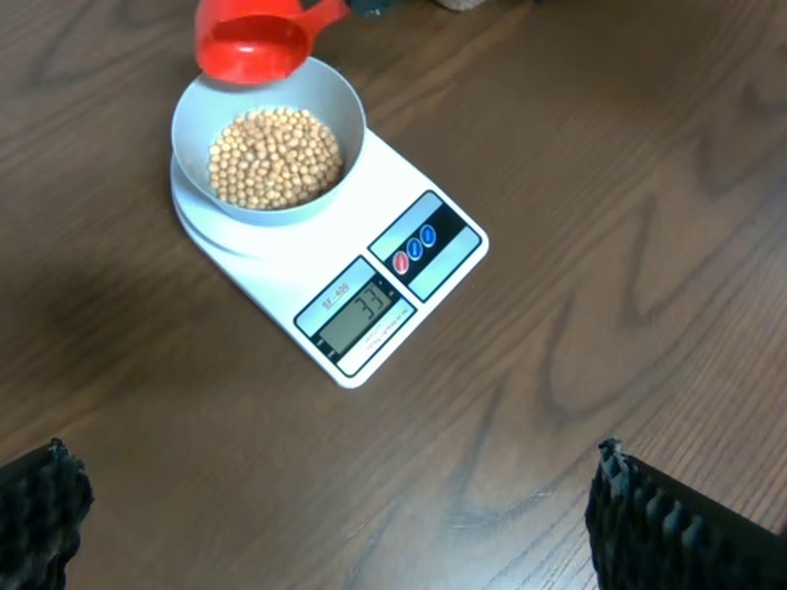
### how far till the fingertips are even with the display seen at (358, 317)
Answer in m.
Looks like 0.25 m.

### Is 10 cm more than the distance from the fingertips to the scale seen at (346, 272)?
Nope

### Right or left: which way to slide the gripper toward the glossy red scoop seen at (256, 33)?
From what I can see, left.

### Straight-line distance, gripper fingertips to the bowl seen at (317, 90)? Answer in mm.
It measures 315 mm.

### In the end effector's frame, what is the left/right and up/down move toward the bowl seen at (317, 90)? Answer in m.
It's 0.02 m left and 0.04 m up in the gripper's frame.

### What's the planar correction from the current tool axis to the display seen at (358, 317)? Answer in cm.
It's 1 cm right and 10 cm down.

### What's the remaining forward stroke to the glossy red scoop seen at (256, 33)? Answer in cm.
25 cm along the approach axis.

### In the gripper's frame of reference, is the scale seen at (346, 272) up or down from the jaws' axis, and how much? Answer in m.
Move the gripper 0.08 m down.

